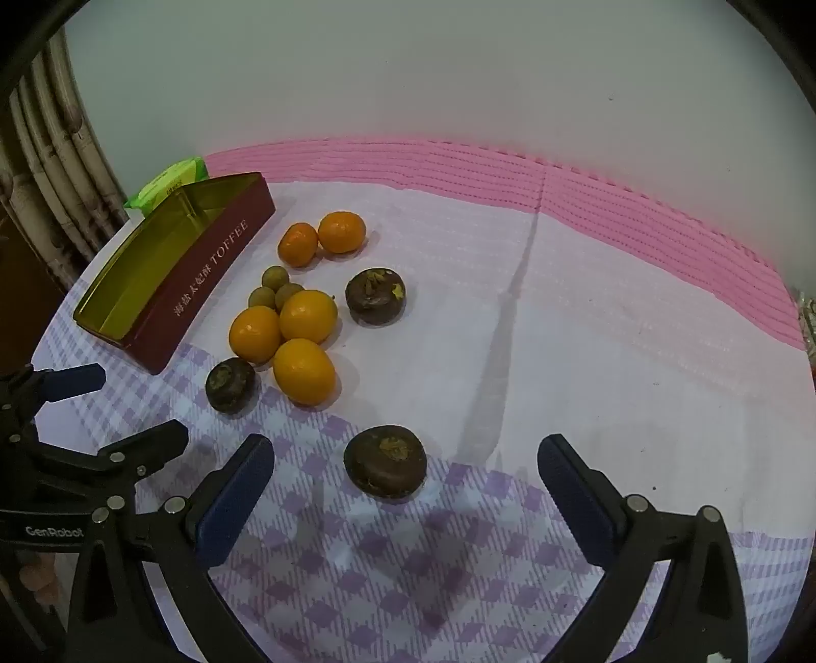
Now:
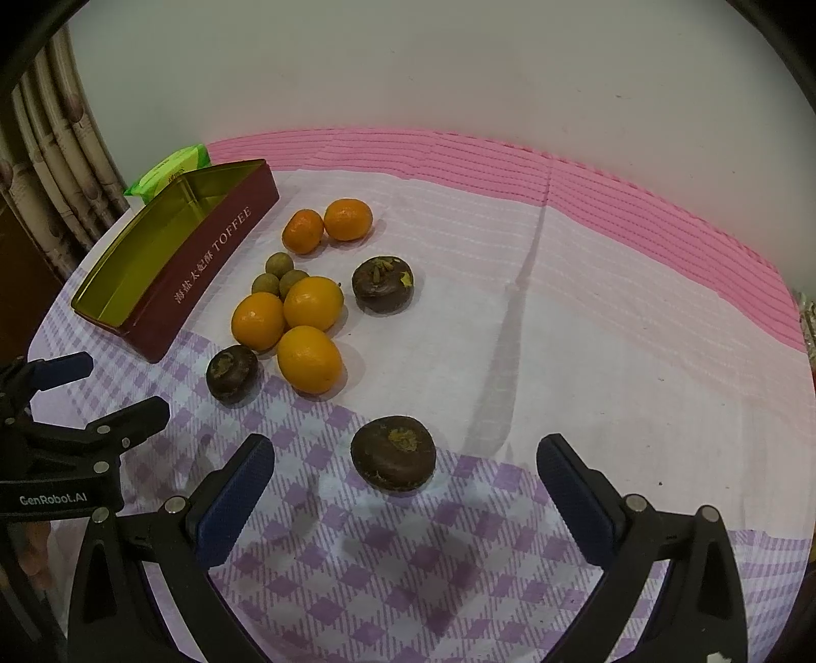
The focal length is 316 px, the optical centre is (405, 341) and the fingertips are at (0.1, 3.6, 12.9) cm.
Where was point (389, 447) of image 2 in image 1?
[381, 455]
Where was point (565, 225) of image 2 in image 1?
[559, 231]
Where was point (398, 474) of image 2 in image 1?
[389, 482]
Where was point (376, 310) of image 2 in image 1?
[369, 321]
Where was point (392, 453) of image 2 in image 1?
[384, 461]
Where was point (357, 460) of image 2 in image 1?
[349, 468]
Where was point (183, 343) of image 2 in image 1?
[183, 356]
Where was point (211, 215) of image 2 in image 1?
[210, 228]
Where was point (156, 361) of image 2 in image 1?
[157, 373]
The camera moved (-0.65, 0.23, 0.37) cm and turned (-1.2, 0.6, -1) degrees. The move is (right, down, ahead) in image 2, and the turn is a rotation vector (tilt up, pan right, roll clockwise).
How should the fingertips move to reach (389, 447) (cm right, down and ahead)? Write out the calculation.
In image 1: (381, 455)
Lens distortion: too large to triangulate
Depth ≈ 13.6 cm
Right of the camera ≈ -0.7 cm
Down from the camera ≈ 4.8 cm
Offset = (right, down, depth) - fingertips = (-0.7, 4.8, 13.6) - (0.1, 3.6, 12.9) = (-0.8, 1.2, 0.7) cm
Would closing now pinch that exact spot? maybe
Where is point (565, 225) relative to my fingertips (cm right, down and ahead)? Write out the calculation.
In image 1: (559, 231)
Lens distortion: too large to triangulate
Depth ≈ 25.1 cm
Right of the camera ≈ 14.8 cm
Down from the camera ≈ -10.8 cm
Offset = (right, down, depth) - fingertips = (14.8, -10.8, 25.1) - (0.1, 3.6, 12.9) = (14.7, -14.4, 12.2) cm
Would closing now pinch that exact spot? no
